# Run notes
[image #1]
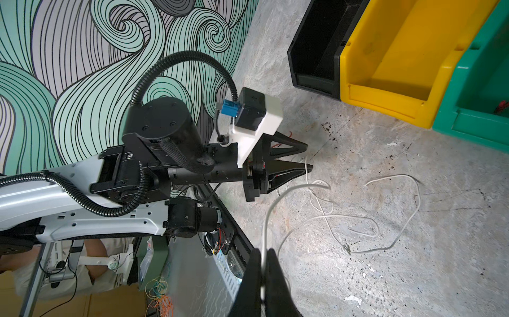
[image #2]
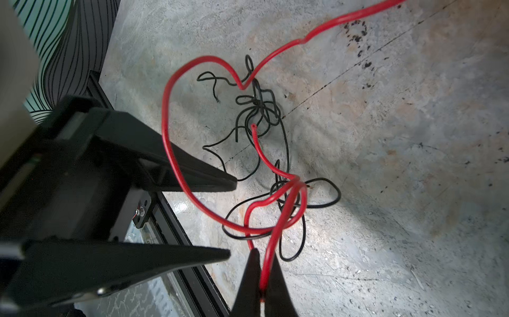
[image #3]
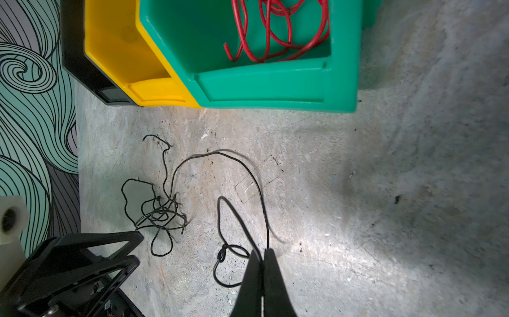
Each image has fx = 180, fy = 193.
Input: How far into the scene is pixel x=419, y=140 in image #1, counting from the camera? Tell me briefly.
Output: 22.5 centimeters from the camera.
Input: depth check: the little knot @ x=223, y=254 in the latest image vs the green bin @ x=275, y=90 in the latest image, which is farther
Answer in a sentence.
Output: The little knot, it's more distant.
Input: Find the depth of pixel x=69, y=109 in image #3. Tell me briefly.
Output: Maybe 55.5 centimeters.
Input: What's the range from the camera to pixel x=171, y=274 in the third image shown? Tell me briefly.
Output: 25.5 centimeters.
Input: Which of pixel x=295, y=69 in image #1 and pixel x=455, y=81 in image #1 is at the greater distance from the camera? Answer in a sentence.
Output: Pixel x=295, y=69 in image #1, it's more distant.
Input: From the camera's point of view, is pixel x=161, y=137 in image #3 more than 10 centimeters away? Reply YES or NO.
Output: YES.
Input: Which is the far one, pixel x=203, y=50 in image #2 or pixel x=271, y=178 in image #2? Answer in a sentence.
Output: Pixel x=203, y=50 in image #2 is deeper.
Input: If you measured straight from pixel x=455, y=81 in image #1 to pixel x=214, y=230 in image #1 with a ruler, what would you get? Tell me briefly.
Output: About 52.5 centimeters apart.
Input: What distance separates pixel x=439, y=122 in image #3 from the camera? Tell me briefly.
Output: 9.5 centimeters from the camera.
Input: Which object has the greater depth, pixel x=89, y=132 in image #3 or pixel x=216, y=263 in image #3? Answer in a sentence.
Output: Pixel x=89, y=132 in image #3 sits farther back.
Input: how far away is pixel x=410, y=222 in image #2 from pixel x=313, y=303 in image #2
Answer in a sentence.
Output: The distance is about 10.3 centimeters.
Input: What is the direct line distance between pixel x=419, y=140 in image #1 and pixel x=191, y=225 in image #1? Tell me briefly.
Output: 45.3 centimeters
